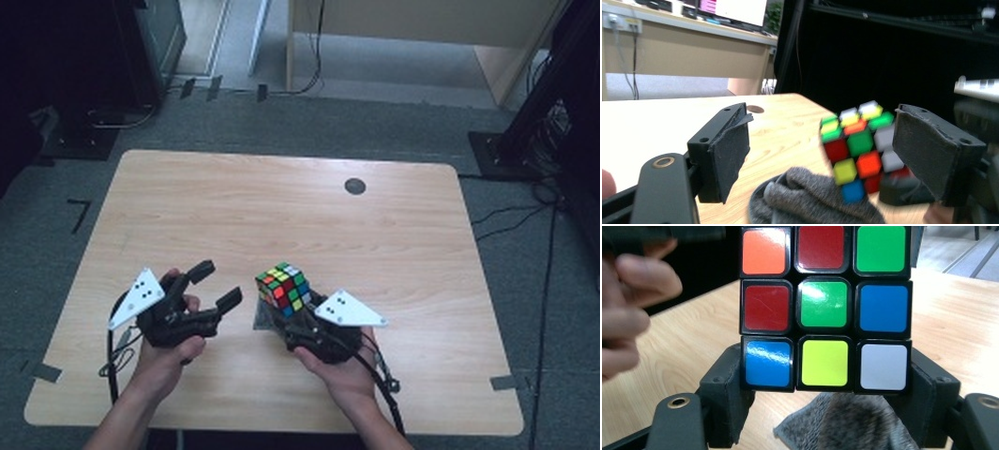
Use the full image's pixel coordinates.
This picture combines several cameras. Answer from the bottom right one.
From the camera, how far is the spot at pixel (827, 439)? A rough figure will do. ~16 centimeters
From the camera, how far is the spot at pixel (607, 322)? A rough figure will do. ~15 centimeters
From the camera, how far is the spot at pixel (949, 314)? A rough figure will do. ~33 centimeters
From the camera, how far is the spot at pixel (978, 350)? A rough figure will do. ~26 centimeters
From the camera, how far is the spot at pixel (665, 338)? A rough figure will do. ~35 centimeters
